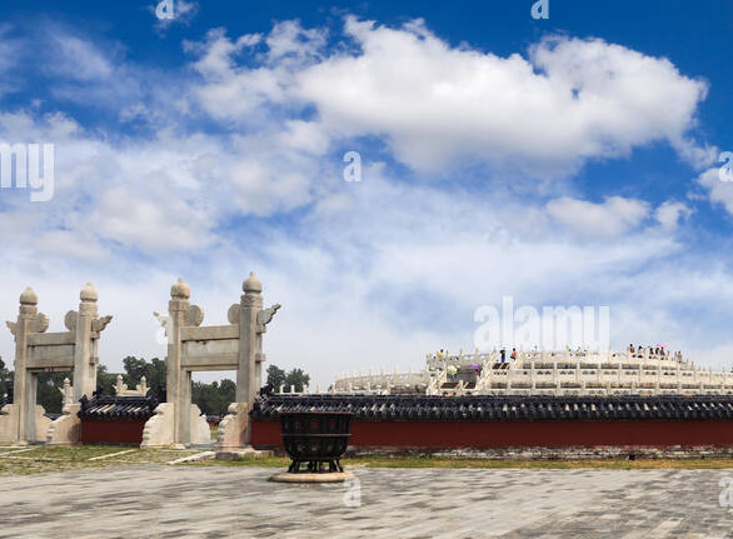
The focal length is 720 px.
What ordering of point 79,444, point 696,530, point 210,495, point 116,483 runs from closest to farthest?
point 696,530 → point 210,495 → point 116,483 → point 79,444

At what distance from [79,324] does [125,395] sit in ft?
10.0

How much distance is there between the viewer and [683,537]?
807 cm

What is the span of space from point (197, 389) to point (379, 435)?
58.4 m

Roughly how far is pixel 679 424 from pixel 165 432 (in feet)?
52.1

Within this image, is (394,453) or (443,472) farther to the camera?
(394,453)

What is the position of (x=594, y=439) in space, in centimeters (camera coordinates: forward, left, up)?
(1975, -663, -495)

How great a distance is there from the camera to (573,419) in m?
19.9

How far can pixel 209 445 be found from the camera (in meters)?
23.6

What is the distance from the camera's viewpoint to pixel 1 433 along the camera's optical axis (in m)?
29.3

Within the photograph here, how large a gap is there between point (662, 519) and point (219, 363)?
1670 centimetres

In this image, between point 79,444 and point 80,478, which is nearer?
point 80,478

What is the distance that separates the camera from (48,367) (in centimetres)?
2875

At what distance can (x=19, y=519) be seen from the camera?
11455 millimetres

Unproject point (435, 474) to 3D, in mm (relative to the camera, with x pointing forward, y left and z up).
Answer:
(16576, -1634, -4855)

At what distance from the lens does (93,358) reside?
27723mm

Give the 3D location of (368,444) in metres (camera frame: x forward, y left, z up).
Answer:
(21.16, -0.12, -5.19)

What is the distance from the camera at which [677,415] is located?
62.7ft

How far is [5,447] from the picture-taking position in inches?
1083

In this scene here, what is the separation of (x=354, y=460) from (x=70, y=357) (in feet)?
41.3

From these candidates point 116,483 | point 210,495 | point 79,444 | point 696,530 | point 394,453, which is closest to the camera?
point 696,530

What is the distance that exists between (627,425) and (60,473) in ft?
48.1
